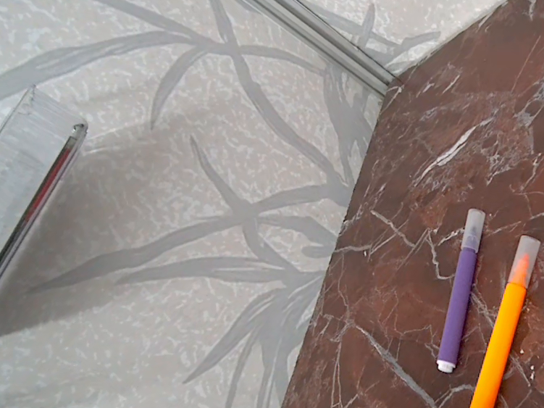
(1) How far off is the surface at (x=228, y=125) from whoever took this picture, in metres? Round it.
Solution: 0.74 m
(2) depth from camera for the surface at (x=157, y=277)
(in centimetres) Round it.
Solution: 68 cm
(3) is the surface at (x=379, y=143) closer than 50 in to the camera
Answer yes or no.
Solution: yes
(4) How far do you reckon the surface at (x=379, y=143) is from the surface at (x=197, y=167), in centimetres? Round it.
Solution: 25 cm
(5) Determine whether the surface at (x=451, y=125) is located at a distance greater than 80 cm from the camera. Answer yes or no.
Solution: no
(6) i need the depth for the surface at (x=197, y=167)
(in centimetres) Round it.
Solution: 72 cm
